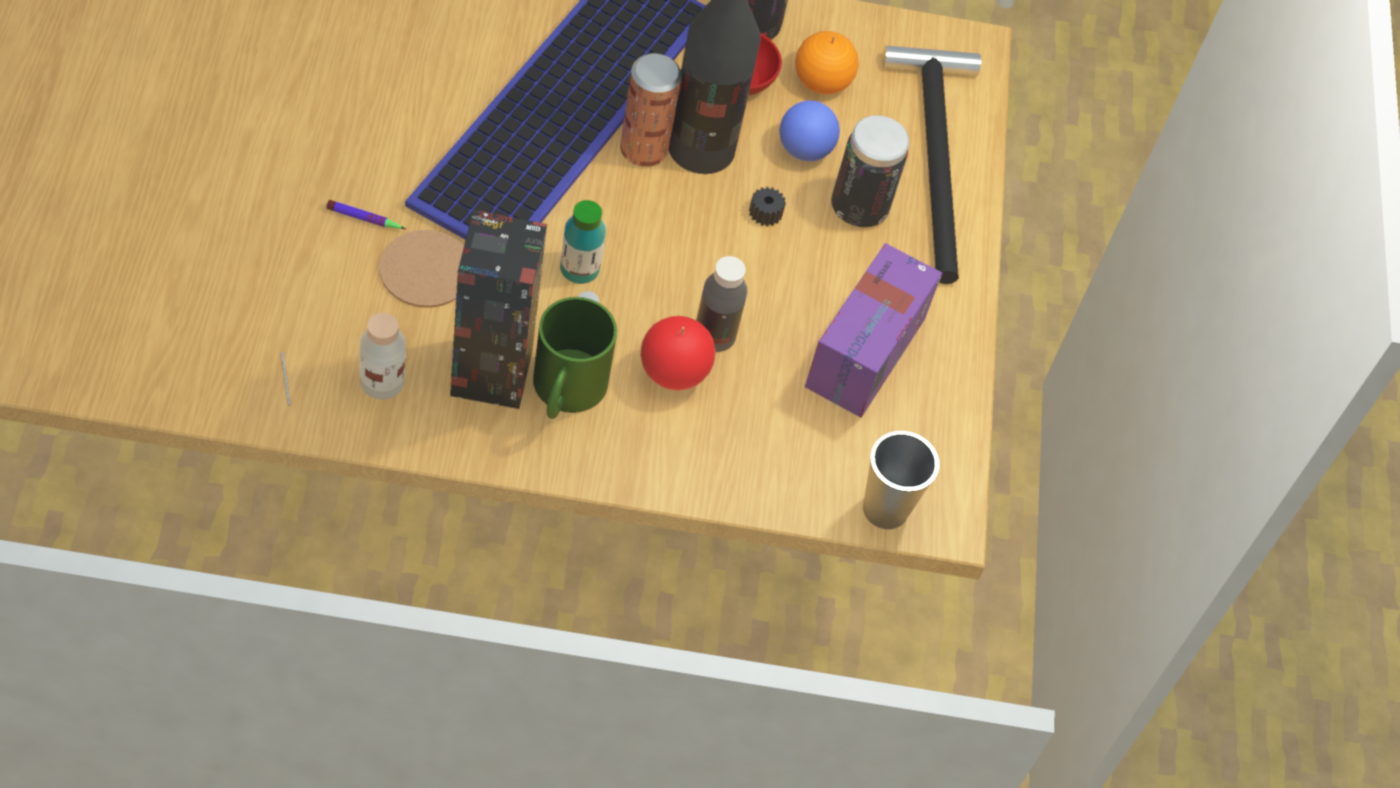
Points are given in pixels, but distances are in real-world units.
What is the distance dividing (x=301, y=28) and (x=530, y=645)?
0.950m

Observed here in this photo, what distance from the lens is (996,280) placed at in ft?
7.940

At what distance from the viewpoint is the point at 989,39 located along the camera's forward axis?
261.1cm

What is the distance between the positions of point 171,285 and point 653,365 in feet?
1.647

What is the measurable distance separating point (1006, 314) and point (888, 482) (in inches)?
47.29

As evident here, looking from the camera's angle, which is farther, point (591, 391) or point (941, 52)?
point (941, 52)

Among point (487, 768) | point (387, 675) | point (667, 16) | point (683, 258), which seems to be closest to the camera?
point (387, 675)

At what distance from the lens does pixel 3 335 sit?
87.55 inches

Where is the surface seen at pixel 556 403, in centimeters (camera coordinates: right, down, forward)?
(-14.1, 0.9, 218.8)

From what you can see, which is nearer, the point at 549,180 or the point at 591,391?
the point at 591,391

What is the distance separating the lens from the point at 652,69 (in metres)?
2.343

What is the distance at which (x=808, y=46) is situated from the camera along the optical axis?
8.175 ft

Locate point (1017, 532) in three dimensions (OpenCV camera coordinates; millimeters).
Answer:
(442, 193, 3100)

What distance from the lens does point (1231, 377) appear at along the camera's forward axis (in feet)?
7.458

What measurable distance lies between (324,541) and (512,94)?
783 millimetres

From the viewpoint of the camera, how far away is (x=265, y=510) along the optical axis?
296.9 cm

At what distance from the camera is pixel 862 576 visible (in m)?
3.031

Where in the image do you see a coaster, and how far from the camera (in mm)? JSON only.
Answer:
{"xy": [422, 268], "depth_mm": 2327}

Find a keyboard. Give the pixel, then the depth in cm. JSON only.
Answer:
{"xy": [551, 114], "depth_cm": 244.8}
